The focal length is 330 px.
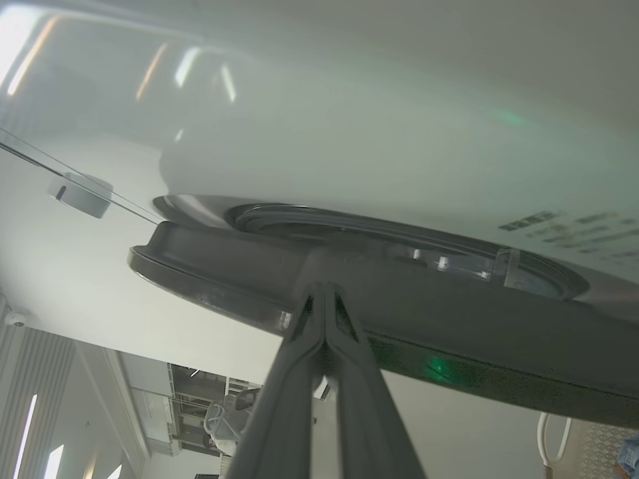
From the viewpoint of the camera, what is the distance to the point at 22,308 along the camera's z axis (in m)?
1.625

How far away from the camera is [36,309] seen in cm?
157.8

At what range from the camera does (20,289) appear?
4.893 feet

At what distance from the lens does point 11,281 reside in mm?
1471

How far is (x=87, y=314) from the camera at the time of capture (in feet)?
4.803

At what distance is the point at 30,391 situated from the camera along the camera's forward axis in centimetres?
178.8
